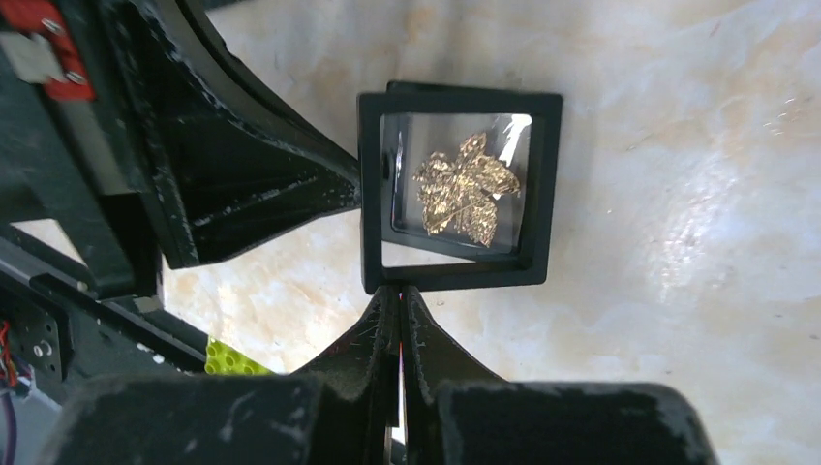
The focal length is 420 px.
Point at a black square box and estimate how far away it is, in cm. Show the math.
Position in the image: (432, 125)
Endpoints: (362, 187), (554, 184)
Size in pixels = sqrt((554 - 362)^2 + (187 - 184)^2) = 192 px
Physical size ≈ 7.0 cm
Distance from the camera = focal length * physical size / size in pixels = 420 * 7.0 / 192 = 15.3 cm
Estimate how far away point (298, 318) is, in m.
0.239
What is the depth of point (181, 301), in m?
0.277
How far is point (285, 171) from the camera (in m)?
0.150
